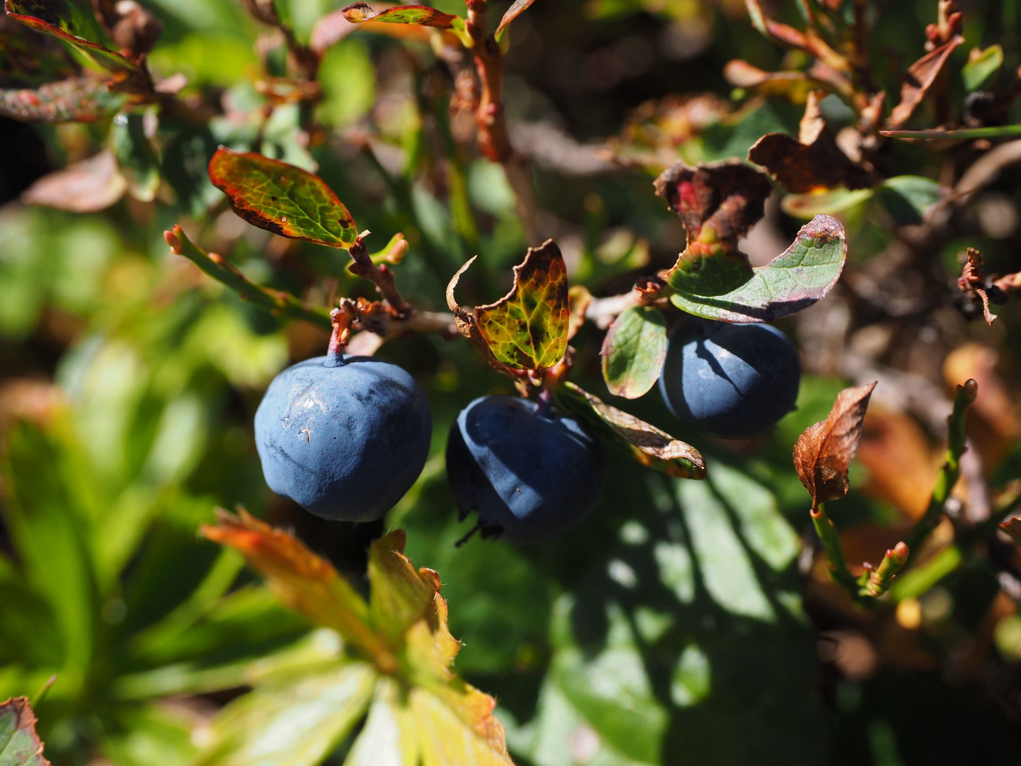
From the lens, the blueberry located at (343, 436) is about 54 mm away.
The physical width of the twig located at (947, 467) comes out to 1 mm.
